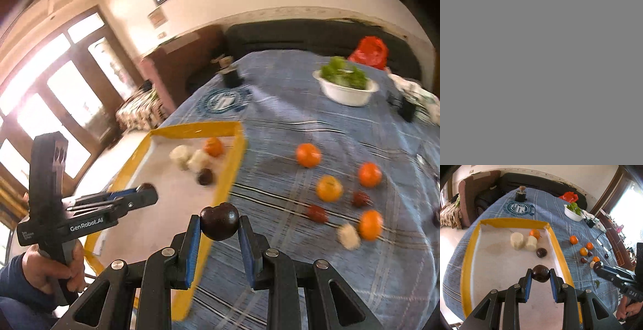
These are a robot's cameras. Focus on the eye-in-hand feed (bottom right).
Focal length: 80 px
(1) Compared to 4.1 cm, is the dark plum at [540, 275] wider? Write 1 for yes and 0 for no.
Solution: 0
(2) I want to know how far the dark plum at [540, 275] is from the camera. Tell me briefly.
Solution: Somewhere near 10.6 cm.
